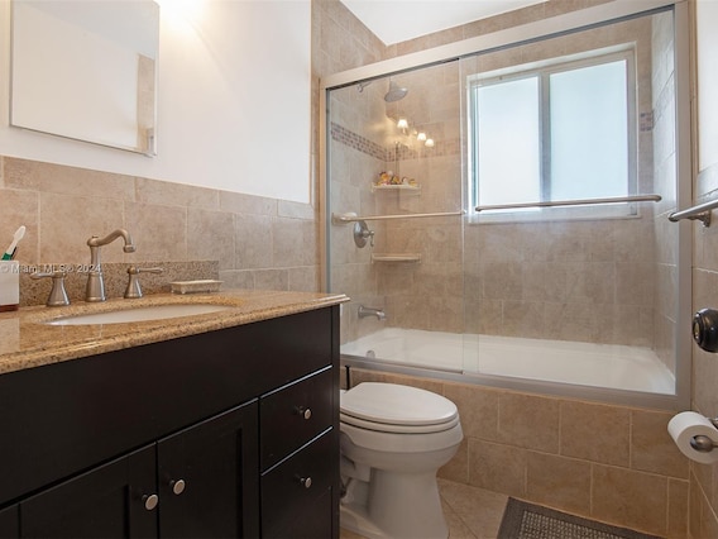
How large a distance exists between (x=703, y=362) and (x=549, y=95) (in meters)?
1.59

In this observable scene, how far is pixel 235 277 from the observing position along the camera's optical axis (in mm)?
1653

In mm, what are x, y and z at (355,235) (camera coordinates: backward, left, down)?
(-2540, 23, -210)

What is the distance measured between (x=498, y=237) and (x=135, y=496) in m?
2.14

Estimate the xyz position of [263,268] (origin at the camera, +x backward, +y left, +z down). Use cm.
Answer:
(-181, 43, 0)

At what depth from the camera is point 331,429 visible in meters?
1.21

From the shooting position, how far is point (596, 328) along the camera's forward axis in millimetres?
2186

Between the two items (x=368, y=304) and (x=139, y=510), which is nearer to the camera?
(x=139, y=510)

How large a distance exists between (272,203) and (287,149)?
314mm

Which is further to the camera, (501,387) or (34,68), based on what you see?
(501,387)

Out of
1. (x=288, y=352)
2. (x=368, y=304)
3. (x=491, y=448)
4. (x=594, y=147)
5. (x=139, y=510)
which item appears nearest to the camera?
(x=139, y=510)

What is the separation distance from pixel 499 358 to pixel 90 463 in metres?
1.93

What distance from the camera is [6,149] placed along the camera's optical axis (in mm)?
988

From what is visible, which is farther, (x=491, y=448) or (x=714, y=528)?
(x=491, y=448)

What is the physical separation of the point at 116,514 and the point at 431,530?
1.20 meters

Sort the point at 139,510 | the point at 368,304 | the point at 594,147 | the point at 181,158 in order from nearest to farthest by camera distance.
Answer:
the point at 139,510 → the point at 181,158 → the point at 594,147 → the point at 368,304

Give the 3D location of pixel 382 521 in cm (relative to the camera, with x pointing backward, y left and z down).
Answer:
(-150, -8, 93)

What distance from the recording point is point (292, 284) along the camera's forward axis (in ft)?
6.60

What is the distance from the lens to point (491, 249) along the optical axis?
2.36 meters

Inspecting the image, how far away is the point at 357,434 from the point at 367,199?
154cm

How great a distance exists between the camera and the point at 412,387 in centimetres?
182

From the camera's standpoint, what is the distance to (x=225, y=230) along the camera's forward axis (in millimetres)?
1597

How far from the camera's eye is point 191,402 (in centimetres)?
77
